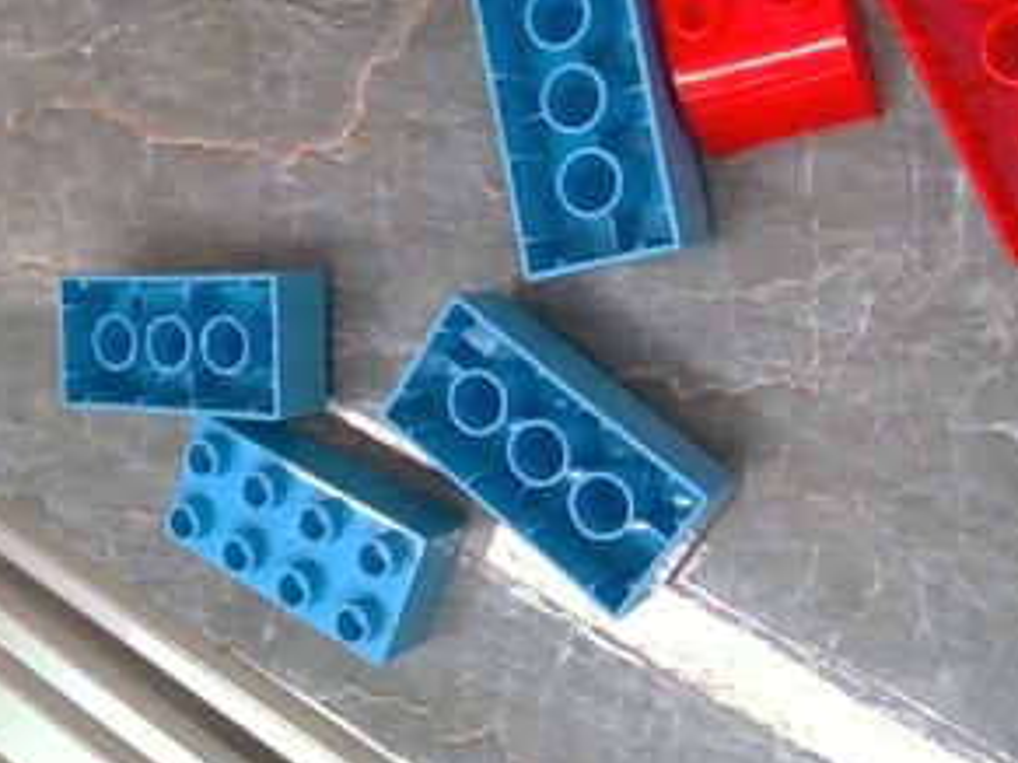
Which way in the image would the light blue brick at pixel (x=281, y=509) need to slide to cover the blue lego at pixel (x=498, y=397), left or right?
right

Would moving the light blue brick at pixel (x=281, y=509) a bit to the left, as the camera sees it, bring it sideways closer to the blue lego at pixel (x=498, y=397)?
no

